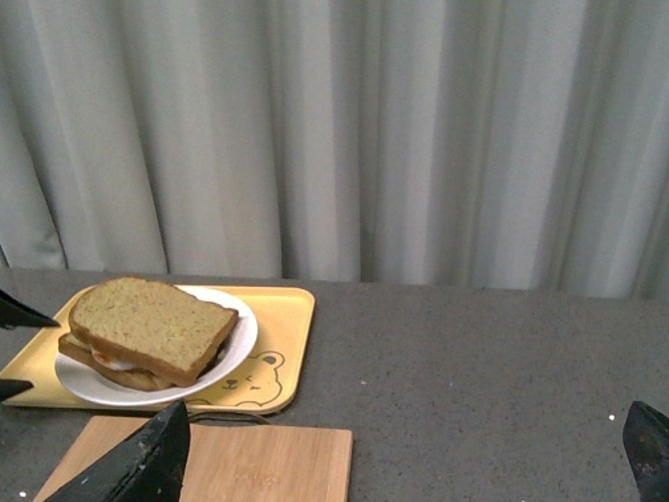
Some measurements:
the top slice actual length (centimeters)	15
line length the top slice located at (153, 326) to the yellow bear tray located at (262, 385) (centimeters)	12
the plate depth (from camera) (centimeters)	51
